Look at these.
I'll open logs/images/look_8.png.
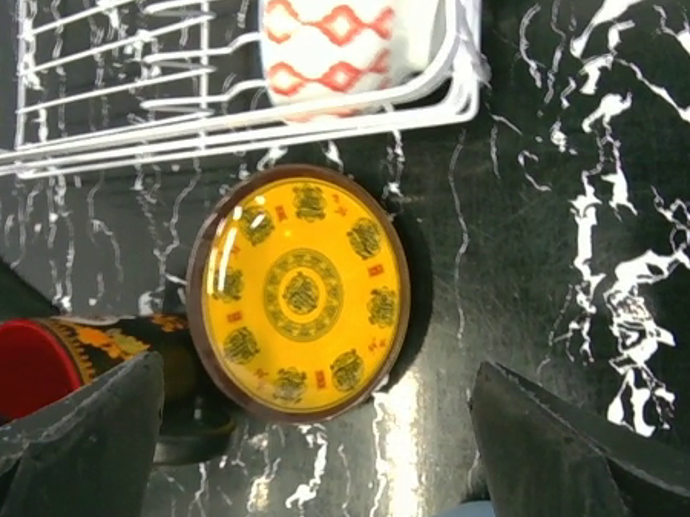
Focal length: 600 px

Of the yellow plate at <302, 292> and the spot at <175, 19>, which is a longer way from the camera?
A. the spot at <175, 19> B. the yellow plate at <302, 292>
A.
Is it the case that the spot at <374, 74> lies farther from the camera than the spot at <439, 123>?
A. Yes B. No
B.
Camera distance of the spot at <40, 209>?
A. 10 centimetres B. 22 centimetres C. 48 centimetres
C.
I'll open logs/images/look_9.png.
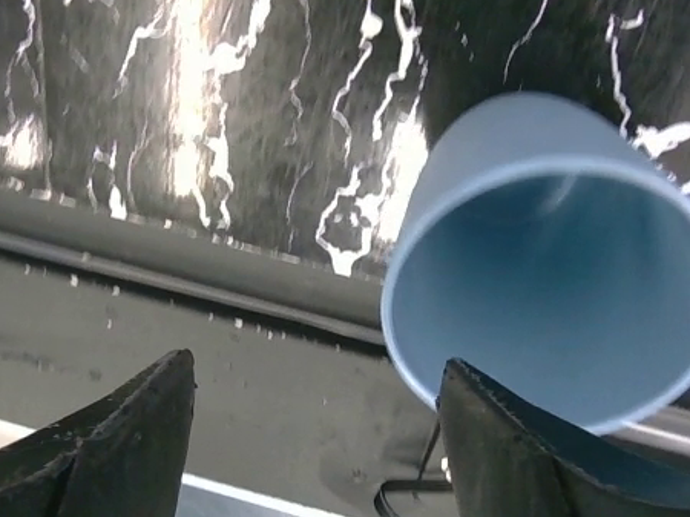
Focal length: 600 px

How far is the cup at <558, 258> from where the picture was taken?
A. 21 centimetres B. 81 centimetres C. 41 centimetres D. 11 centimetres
A.
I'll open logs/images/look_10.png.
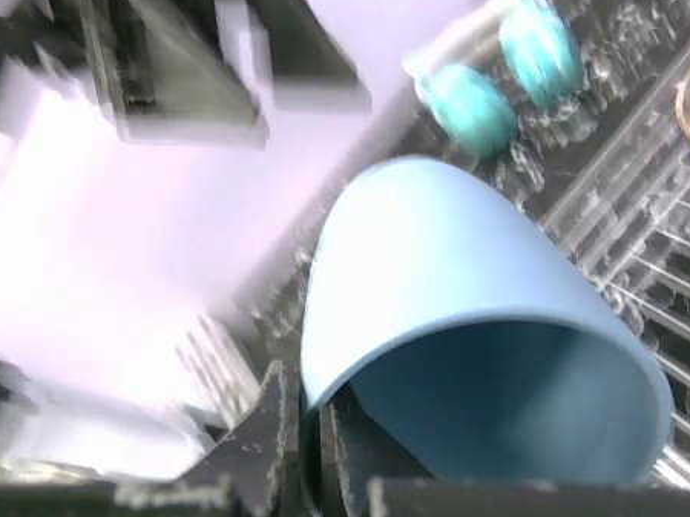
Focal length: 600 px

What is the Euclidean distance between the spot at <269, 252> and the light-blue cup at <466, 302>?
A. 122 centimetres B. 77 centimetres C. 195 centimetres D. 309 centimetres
B.
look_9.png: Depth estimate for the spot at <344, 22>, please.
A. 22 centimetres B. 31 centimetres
A.
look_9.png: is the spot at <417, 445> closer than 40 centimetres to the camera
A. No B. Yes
B.
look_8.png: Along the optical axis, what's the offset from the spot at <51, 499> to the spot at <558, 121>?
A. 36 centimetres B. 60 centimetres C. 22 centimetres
C.
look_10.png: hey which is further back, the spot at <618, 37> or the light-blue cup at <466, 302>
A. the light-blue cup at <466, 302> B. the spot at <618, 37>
B.
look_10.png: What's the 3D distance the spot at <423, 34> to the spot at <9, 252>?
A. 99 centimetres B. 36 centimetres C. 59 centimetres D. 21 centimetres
C.
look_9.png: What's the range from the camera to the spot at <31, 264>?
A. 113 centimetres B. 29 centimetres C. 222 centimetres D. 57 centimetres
B.
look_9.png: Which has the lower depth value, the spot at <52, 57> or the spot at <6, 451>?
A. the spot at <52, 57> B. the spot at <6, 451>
B.
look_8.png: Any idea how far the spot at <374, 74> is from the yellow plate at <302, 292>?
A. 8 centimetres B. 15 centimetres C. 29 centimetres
B.
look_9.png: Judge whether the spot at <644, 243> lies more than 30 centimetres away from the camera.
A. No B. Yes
A.
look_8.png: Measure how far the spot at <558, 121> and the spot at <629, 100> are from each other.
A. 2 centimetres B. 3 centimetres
B.
